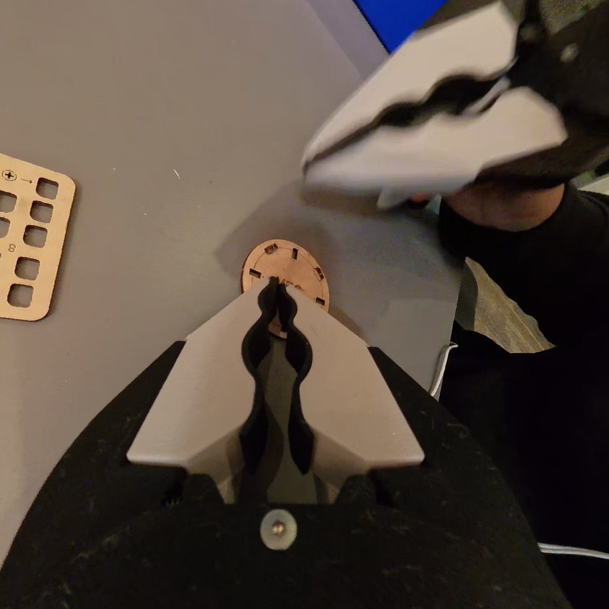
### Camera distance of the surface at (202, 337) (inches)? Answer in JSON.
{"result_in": 3.8}

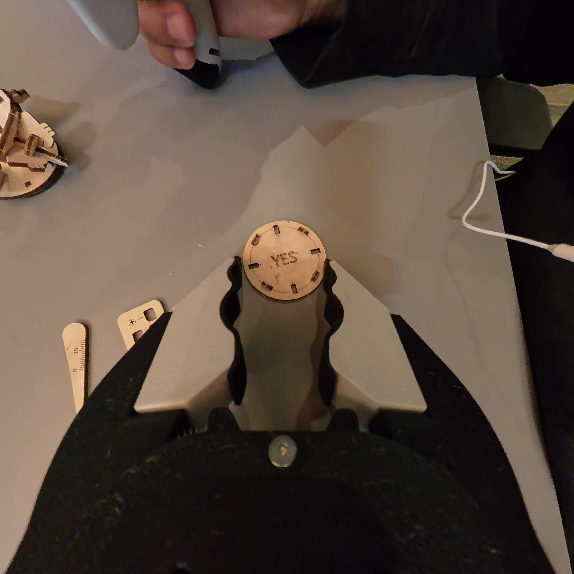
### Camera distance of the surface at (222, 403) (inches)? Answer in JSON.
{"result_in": 2.7}

